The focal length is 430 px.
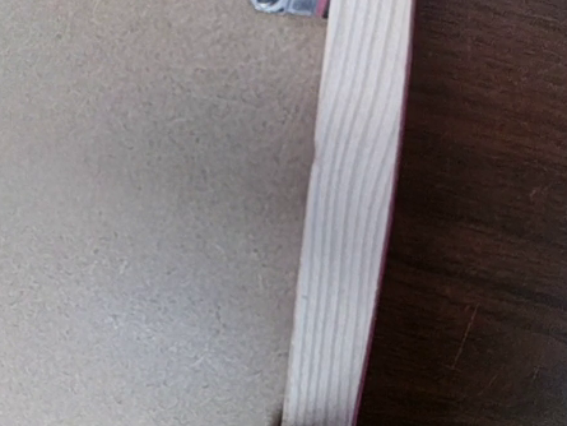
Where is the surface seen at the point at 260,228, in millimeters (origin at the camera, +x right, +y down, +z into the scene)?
(-5, 3, 94)

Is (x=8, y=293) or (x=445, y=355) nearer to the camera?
(x=445, y=355)

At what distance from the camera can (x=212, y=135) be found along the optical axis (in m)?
0.095

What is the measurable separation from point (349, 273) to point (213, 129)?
0.045 m

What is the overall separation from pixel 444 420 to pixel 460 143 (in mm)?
63

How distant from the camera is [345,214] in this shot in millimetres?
74

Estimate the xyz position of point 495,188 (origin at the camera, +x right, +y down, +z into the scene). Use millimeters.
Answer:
(43, -5, 81)

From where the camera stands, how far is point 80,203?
0.350ft

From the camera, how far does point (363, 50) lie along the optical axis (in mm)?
71

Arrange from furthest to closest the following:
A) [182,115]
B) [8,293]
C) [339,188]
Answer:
1. [8,293]
2. [182,115]
3. [339,188]

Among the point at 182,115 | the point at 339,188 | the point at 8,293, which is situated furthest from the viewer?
the point at 8,293

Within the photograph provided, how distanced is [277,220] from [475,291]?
0.149 feet

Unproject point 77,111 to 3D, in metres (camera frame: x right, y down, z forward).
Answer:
(-0.055, -0.027, 0.105)

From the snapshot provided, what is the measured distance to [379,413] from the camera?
9.3 centimetres

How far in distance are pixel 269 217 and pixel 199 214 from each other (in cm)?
1.7

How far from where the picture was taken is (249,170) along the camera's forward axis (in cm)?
9.3

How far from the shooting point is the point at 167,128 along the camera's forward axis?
0.320ft

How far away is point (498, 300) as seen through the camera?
0.273ft

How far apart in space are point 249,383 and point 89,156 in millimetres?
70

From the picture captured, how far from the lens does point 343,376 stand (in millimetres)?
75

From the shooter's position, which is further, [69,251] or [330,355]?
[69,251]

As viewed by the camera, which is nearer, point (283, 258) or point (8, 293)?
point (283, 258)

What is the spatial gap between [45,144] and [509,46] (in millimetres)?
120
